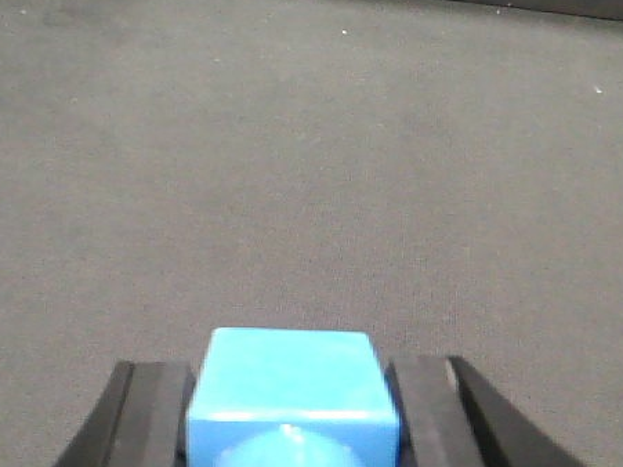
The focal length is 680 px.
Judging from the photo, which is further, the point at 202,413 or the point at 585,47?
the point at 585,47

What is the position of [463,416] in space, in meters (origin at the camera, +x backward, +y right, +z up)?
(-0.102, 0.022, -0.027)

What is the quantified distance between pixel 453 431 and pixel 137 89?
719 millimetres

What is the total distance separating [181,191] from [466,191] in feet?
0.912

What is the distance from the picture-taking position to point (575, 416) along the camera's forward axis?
51.0cm

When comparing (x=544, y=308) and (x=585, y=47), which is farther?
(x=585, y=47)

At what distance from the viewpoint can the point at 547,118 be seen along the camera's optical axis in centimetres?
77.8

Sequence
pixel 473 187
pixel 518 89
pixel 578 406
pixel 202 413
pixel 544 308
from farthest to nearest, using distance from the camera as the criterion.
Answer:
pixel 518 89
pixel 473 187
pixel 544 308
pixel 578 406
pixel 202 413

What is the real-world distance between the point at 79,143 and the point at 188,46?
220 millimetres

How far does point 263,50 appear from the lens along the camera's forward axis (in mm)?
839

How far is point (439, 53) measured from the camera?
2.818ft

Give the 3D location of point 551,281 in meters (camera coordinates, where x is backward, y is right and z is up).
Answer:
(-0.604, 0.208, -0.041)

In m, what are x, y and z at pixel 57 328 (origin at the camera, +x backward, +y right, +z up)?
(-0.525, -0.197, -0.073)

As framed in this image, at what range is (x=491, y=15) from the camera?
93.7 cm

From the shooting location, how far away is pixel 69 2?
2.930 ft

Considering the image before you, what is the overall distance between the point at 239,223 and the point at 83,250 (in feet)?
0.455

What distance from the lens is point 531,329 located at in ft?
1.849

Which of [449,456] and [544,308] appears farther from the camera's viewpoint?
[544,308]

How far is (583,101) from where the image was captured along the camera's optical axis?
80.4 cm

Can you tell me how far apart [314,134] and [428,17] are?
1.023 ft

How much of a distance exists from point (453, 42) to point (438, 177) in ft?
0.892

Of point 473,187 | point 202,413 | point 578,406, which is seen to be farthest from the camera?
point 473,187

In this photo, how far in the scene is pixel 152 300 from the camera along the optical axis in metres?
0.551
